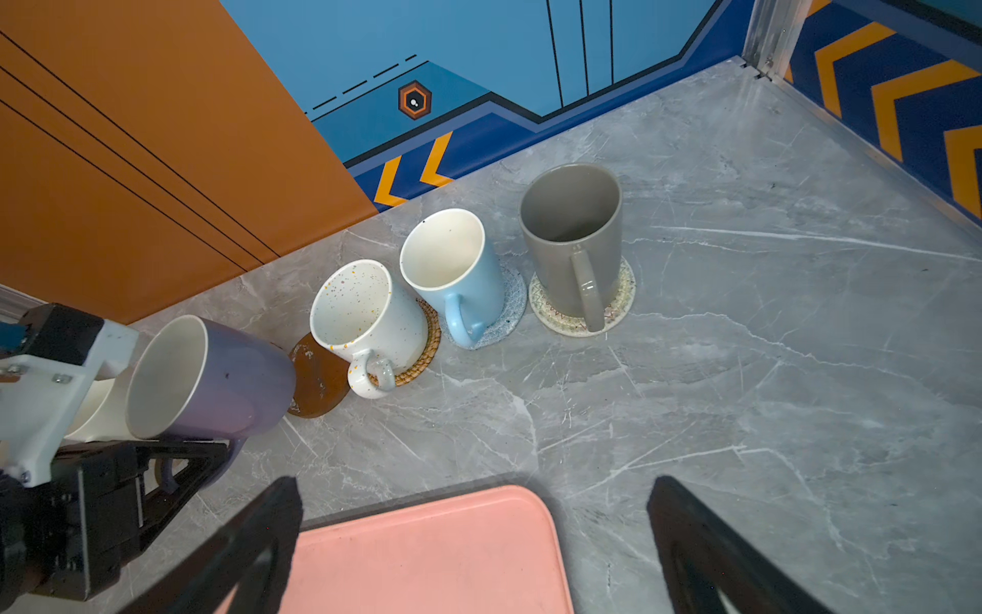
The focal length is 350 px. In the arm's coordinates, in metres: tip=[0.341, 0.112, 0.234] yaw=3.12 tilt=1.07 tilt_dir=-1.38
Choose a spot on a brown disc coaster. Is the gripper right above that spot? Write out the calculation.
Brown disc coaster: pixel (318, 377)
Spot straight below the gripper: (574, 517)
Error right in the picture ≈ -0.278 m
Error up in the picture ≈ 0.138 m
Picture right, in the arm's axes = (cos(yaw), sin(yaw)) = (cos(3.12), sin(3.12)) = (-1.000, 0.022)
Picture up, in the arm's axes = (-sin(yaw), cos(yaw)) = (-0.022, -1.000)
Move = error right * picture right + error up * picture up = -0.278 * (-1.000, 0.022) + 0.138 * (-0.022, -1.000) = (0.275, -0.144) m
Target = tip + move = (0.341, 0.112) + (0.275, -0.144) = (0.616, -0.032) m
Length of the move = sqrt(0.275^2 + (-0.144)^2) = 0.310 m
Lined up (within 0.02 m)? 0.310 >= 0.02, so no
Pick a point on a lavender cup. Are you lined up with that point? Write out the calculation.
Lavender cup: pixel (213, 377)
Spot straight below the gripper: (574, 517)
Error right in the picture ≈ -0.242 m
Error up in the picture ≈ 0.087 m
Picture right, in the arm's axes = (cos(yaw), sin(yaw)) = (cos(3.12), sin(3.12)) = (-1.000, 0.022)
Picture up, in the arm's axes = (-sin(yaw), cos(yaw)) = (-0.022, -1.000)
Move = error right * picture right + error up * picture up = -0.242 * (-1.000, 0.022) + 0.087 * (-0.022, -1.000) = (0.240, -0.092) m
Target = tip + move = (0.341, 0.112) + (0.240, -0.092) = (0.581, 0.020) m
Length of the move = sqrt(0.240^2 + (-0.092)^2) = 0.257 m
Lined up (within 0.02 m)? 0.257 >= 0.02, so no
